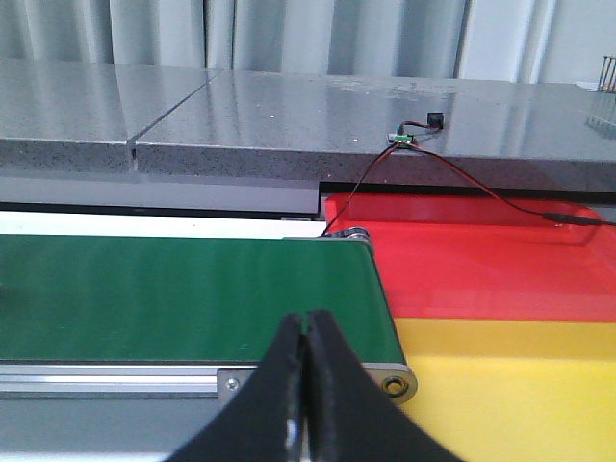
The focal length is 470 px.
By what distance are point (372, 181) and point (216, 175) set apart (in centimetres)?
18.6

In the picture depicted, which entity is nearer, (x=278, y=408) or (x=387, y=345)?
(x=278, y=408)

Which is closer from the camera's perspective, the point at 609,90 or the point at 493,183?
the point at 493,183

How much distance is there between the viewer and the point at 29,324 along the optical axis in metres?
0.296

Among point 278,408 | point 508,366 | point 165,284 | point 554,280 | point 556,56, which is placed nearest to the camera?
point 278,408

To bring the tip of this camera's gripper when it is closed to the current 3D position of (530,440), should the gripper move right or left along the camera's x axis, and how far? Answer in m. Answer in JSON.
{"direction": "right", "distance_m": 0.143}

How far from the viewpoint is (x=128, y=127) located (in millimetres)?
610

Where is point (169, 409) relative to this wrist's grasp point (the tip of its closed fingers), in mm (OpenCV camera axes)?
(-85, 84, 175)

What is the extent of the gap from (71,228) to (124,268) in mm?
263

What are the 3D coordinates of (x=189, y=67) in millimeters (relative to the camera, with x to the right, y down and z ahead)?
(-271, -355, 1114)

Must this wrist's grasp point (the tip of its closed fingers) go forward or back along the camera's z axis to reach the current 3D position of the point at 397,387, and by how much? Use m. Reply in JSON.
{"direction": "forward", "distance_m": 0.157}

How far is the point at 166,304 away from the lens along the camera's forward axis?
12.53 inches

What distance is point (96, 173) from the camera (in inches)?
22.58

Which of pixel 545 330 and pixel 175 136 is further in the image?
pixel 175 136

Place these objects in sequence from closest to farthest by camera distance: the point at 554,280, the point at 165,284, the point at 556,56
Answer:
the point at 165,284 < the point at 554,280 < the point at 556,56

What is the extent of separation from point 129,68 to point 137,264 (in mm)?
821

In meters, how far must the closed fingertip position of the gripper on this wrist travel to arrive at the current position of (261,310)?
0.204

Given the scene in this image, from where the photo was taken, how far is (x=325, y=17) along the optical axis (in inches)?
44.88

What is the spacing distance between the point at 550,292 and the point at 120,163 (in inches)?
19.06

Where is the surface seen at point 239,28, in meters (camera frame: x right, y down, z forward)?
(-0.155, -0.450, 1.122)

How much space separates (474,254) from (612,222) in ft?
0.654

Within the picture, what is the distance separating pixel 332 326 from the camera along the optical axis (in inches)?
4.07

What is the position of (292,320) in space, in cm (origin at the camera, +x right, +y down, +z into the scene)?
(-0.3, 2.3, 10.7)

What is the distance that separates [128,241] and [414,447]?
36.6cm

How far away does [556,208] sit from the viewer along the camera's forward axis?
0.584 metres

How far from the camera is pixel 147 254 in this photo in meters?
0.374

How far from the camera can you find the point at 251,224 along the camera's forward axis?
1.944 feet
